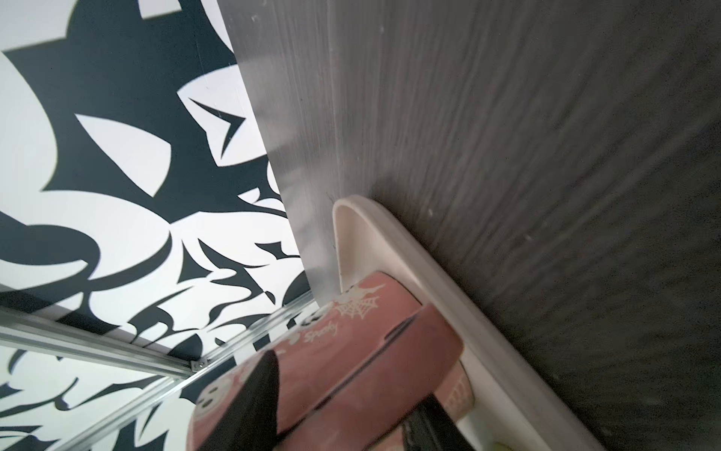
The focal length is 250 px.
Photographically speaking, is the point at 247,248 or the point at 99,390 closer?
the point at 247,248

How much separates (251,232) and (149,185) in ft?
0.621

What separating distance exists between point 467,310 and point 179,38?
341 mm

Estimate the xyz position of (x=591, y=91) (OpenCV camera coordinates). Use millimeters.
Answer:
(38, -20, 40)

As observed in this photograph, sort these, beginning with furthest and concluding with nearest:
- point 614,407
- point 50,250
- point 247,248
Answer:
point 247,248 > point 50,250 > point 614,407

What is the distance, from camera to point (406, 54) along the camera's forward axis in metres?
0.068

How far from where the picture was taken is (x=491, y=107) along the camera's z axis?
0.054 m

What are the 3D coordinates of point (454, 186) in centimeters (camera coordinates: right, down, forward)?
(3.2, -1.1, 7.4)

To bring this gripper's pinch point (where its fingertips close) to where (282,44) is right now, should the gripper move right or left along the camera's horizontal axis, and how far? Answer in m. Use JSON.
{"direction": "left", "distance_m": 0.037}

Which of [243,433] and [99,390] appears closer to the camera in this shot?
[243,433]

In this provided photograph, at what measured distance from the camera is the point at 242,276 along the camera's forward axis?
582 millimetres

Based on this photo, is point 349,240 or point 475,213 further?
point 349,240

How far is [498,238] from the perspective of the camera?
0.069 meters

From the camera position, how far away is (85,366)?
1.618 feet

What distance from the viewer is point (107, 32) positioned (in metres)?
0.230

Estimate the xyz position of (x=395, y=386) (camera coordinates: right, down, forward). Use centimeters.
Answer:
(1.5, 4.7, 8.0)

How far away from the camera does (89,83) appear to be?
0.246m

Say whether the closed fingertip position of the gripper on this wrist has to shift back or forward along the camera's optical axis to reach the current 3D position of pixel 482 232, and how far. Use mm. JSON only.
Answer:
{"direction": "back", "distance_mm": 22}

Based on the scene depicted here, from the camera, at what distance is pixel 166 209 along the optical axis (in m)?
0.377

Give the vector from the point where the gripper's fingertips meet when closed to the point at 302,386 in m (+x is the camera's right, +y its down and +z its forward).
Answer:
(-0.019, 0.009, 0.006)

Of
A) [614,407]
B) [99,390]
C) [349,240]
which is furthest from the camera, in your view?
[99,390]

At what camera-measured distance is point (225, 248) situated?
494 mm

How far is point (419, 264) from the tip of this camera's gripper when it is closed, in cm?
4.6

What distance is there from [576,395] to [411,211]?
0.070 meters

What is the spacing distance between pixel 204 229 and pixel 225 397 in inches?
15.37

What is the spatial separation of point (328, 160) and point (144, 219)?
0.353 m

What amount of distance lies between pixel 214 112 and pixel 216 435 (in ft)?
1.121
